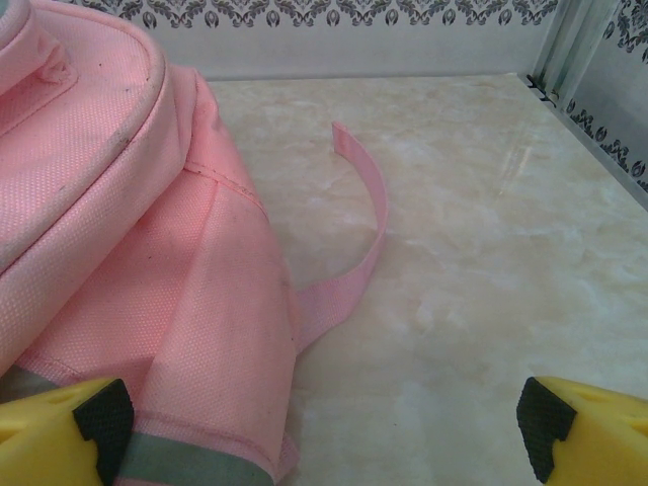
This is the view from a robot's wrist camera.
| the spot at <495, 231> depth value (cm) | 25.0 |
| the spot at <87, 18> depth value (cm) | 14.0 |
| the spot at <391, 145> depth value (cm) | 31.5 |
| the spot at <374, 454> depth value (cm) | 16.0 |
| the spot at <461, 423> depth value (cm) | 16.9 |
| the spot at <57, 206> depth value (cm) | 8.9 |
